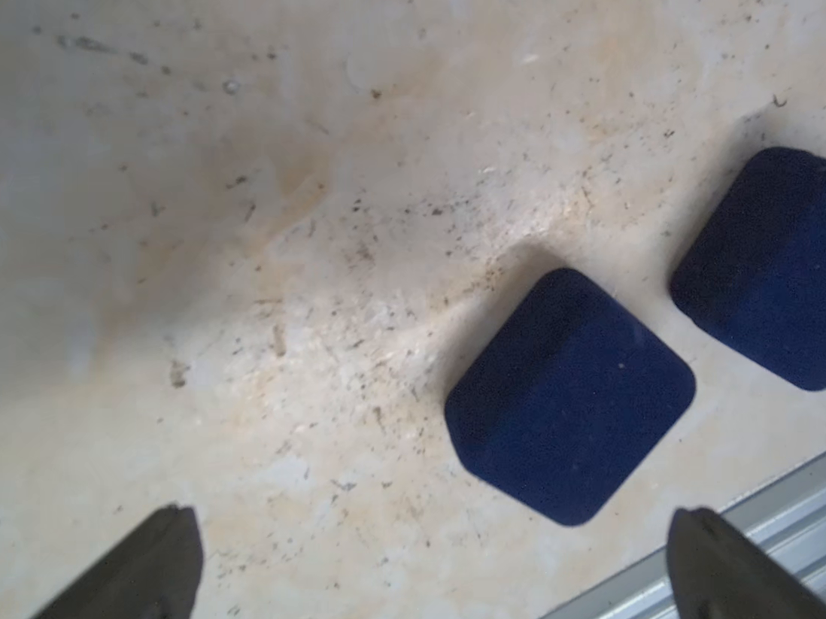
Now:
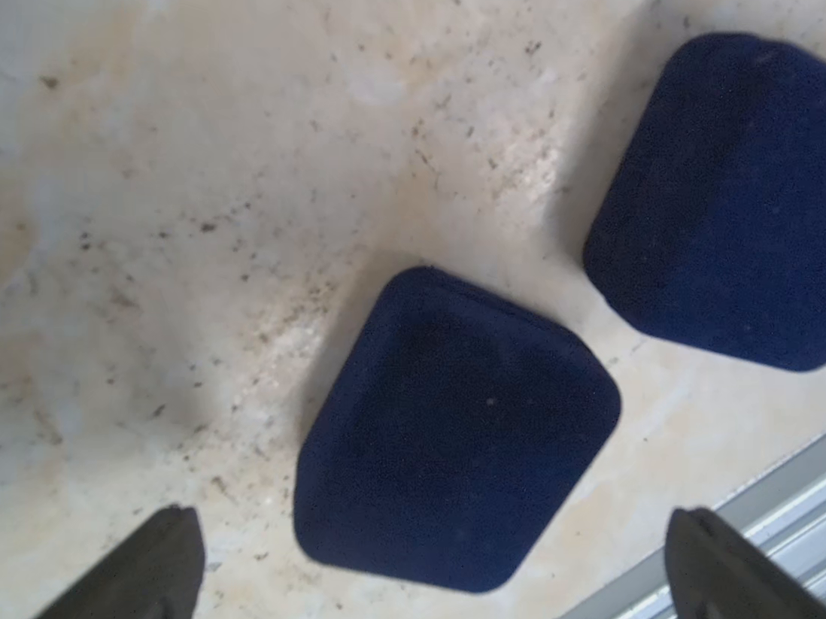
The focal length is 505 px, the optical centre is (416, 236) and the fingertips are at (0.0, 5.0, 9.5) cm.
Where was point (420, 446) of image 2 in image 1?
[567, 389]
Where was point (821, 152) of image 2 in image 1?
out of view
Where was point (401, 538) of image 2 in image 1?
[533, 461]
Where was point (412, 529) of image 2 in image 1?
[543, 456]
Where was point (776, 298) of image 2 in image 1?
[808, 328]
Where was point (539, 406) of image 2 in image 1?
[646, 378]
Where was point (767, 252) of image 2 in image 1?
[807, 293]
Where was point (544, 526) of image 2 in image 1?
[618, 485]
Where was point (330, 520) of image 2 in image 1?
[491, 438]
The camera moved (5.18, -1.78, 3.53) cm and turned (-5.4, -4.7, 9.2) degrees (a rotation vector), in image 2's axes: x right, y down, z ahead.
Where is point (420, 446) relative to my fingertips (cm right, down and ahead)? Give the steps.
Match in image 1: (567, 389)
Lens distortion: small
Corrected for the turn = (567, 389) rotated by (5.4, 4.7, -9.2) degrees = (629, 313)
Shift in x = 629 − 420 = 209 px
Pixels from centre = 629 − 416 = 213 px
Depth = (focal length × move right − pixels from centre × move ahead) / shift = (505 × 5.18 − 213 × 3.53) / 209 = (2615.9 − 751.89) / 209 = 1864.01 / 209 = 8.9 cm
Right of the camera ≈ 0.1 cm
Down from the camera ≈ 3.5 cm
From the fingertips = (right, down, depth) − fingertips = (0.1, 3.5, 8.9) − (0.0, 5.0, 9.5) = (0.1, -1.5, -0.6) cm
If I closed now, would that point be between the fingertips? maybe
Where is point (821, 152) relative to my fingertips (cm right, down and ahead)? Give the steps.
Match in image 1: out of view, so can't triangulate
Estimated depth ≈ 8.4 cm
Right of the camera = (x − centre x) × depth / focal length = (821 − 416) × 8.4 / 505 = 6.7 cm
Down from the camera = (y − centre y) × depth / focal length = (152 − 236) × 8.4 / 505 = -1.4 cm
From the fingertips = (right, down, depth) − fingertips = (6.7, -1.4, 8.4) − (0.0, 5.0, 9.5) = (6.7, -6.4, -1.1) cm
If I closed now, would that point be between the fingertips? no
